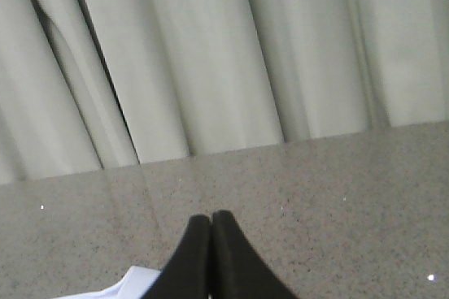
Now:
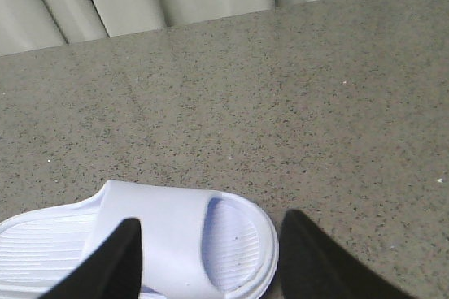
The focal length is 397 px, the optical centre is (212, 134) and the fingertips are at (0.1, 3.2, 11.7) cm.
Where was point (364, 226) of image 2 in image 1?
out of view
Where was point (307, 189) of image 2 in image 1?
[311, 285]
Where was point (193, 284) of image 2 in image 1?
out of view
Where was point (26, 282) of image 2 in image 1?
out of view
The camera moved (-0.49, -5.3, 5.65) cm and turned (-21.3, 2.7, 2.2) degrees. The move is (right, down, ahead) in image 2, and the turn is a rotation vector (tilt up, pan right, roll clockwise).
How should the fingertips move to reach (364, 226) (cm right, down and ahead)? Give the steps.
In image 1: out of view, so can't triangulate
Depth ≈ 28.8 cm
Right of the camera = (x - centre x) * depth / focal length = (364 - 212) * 28.8 / 397 = 11.0 cm
Down from the camera = (y - centre y) * depth / focal length = (226 - 134) * 28.8 / 397 = 6.7 cm
Offset = (right, down, depth) - fingertips = (11.0, 6.7, 28.8) - (0.1, 3.2, 11.7) = (10.9, 3.5, 17.1) cm
Between the fingers? no
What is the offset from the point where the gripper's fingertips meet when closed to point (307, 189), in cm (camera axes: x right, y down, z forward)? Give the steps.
In image 1: (311, 285)
Lens distortion: small
Corrected for the turn = (311, 285) rotated by (21.3, -2.7, -2.2) degrees = (288, 127)
Parallax in y = 127 - 189 = -62 px
Pixels from centre = 127 - 134 = -7 px
Depth = (focal length * move down - pixels from centre * move ahead) / parallax = (397 * (-5.3) - (-7) * 5.65) / (-62) = (-2104.1 - (-39.55)) / (-62) = -2064.55 / (-62) = 33.3 cm
Right of the camera = (x - centre x) * depth / focal length = (307 - 212) * 33.3 / 397 = 8.0 cm
Down from the camera = (y - centre y) * depth / focal length = (189 - 134) * 33.3 / 397 = 4.6 cm
Offset = (right, down, depth) - fingertips = (8.0, 4.6, 33.3) - (0.1, 3.2, 11.7) = (7.9, 1.4, 21.6) cm
Between the fingers? no
